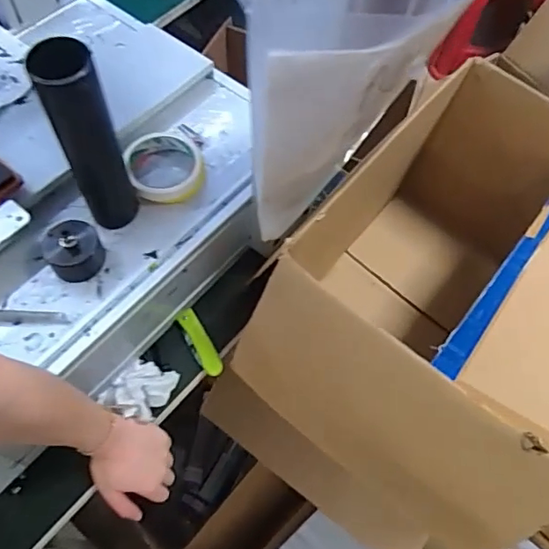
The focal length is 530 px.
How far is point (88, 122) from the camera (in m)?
0.490
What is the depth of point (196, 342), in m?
0.678
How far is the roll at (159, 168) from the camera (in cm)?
62.8
